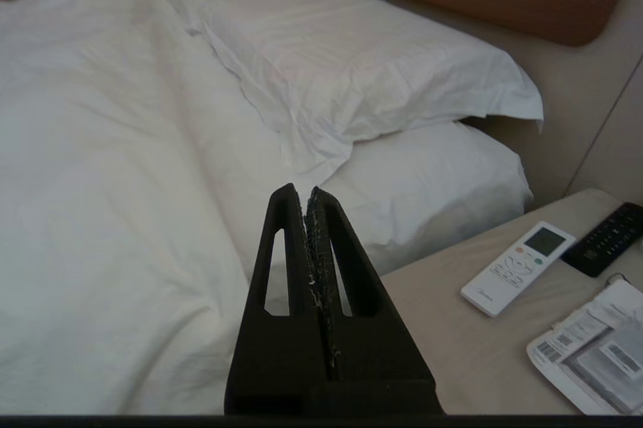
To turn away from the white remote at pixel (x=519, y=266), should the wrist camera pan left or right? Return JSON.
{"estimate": "left"}
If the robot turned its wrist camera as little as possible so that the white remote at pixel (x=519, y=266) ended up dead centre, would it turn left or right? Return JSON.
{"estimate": "right"}
